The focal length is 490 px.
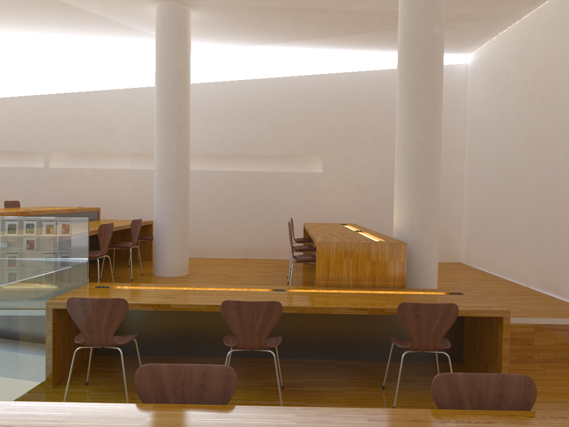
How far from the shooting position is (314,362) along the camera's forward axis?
404 cm

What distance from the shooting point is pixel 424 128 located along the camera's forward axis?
14.9 feet

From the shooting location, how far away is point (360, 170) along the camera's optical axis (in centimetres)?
776

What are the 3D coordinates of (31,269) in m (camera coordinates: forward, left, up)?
(4.11, 2.10, -0.47)

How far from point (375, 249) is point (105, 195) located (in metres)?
5.15

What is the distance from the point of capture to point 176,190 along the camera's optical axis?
19.4 ft

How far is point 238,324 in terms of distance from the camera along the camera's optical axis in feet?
10.2

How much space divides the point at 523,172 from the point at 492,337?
297 centimetres

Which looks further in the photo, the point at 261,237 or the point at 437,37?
the point at 261,237

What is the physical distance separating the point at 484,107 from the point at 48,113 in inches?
260

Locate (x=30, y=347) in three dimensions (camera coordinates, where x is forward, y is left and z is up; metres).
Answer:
(3.33, 1.72, -0.90)

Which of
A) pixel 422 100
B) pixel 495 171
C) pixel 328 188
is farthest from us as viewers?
pixel 328 188

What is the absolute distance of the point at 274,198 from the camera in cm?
778

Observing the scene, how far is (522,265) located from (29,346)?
17.0ft

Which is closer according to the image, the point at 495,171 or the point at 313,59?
the point at 495,171

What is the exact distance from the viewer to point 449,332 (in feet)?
13.5

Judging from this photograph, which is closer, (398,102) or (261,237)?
(398,102)

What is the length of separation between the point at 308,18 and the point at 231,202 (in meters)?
3.01

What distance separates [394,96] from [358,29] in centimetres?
156

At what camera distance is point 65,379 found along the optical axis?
3568mm

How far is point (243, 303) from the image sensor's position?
10.1ft

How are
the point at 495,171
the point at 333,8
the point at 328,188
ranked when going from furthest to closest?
the point at 328,188
the point at 495,171
the point at 333,8

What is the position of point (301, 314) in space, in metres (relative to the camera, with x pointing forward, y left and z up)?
(4.10, -0.14, -0.84)
